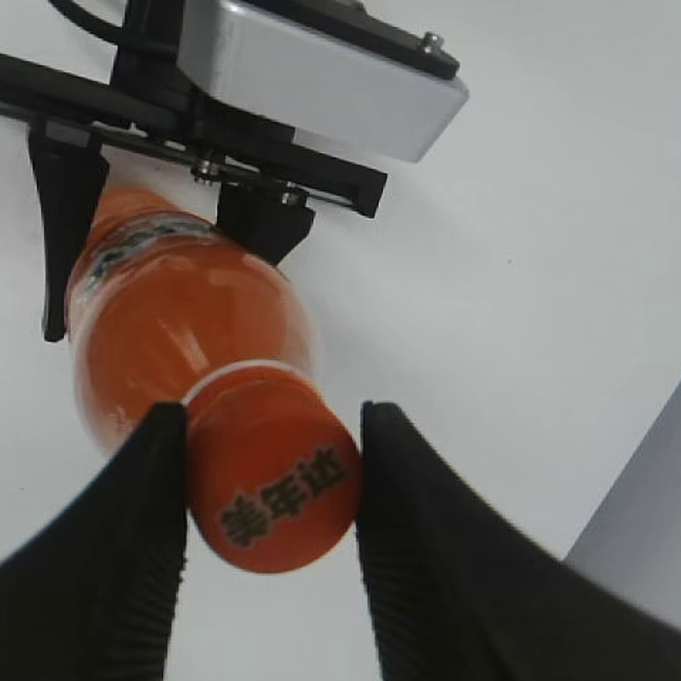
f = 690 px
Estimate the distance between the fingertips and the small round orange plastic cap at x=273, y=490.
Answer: 12 millimeters
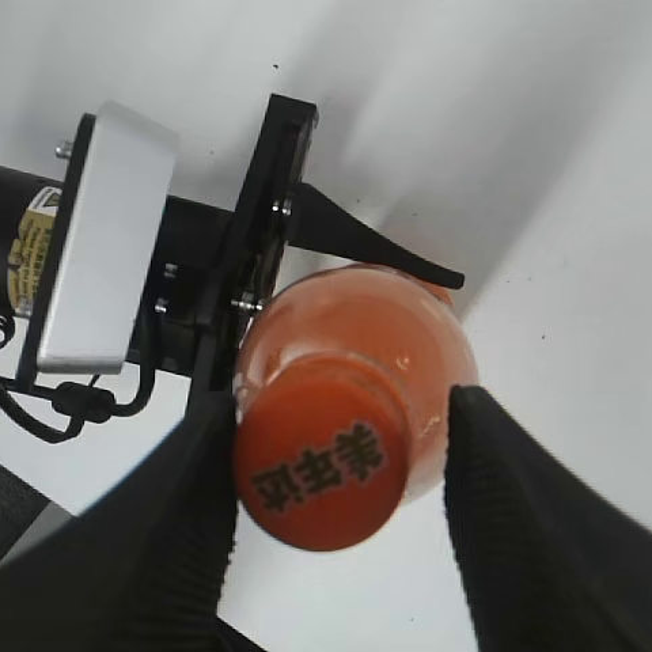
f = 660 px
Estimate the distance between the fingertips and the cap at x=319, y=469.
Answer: 17 millimeters
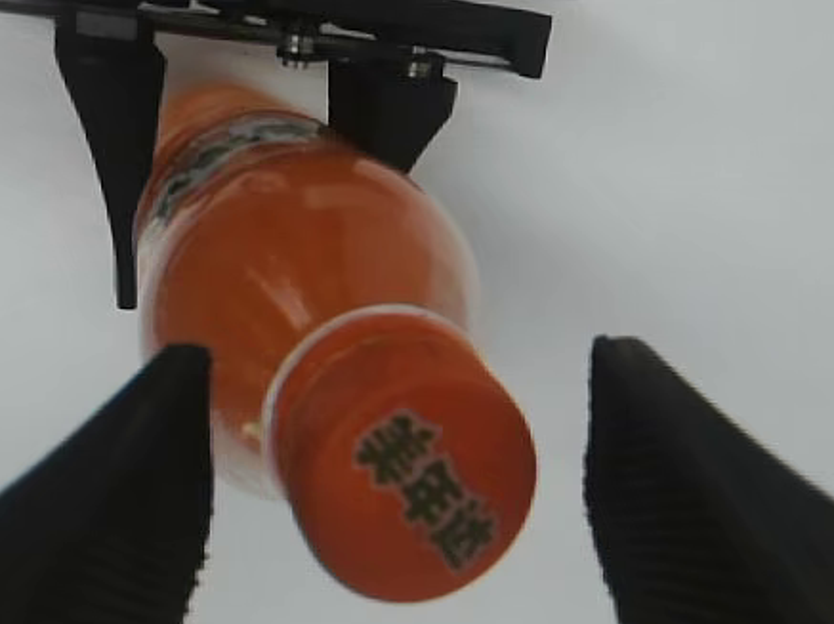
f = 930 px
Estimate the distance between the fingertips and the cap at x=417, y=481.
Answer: 16 millimeters
